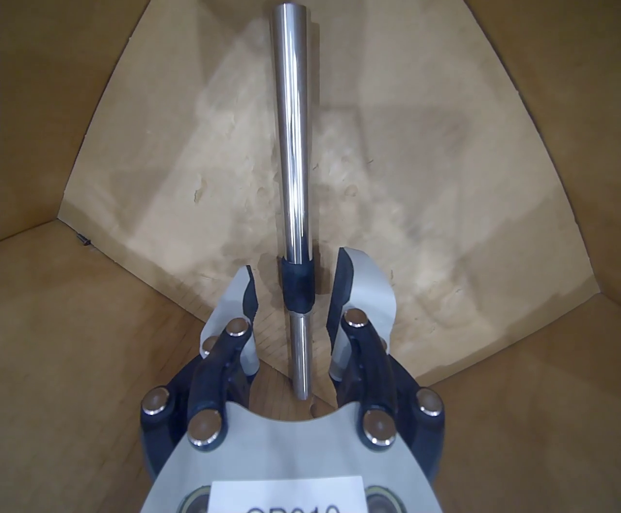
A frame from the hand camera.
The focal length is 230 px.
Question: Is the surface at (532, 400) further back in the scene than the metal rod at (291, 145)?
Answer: Yep.

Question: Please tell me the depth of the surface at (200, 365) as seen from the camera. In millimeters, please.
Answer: The surface at (200, 365) sits about 75 mm away.

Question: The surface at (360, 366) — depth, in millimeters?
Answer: Estimated at 73 mm.

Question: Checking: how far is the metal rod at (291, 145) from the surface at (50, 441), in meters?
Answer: About 0.166 m apart.

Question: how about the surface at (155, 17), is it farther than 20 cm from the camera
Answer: Nope.

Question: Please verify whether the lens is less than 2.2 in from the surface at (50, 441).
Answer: Nope.

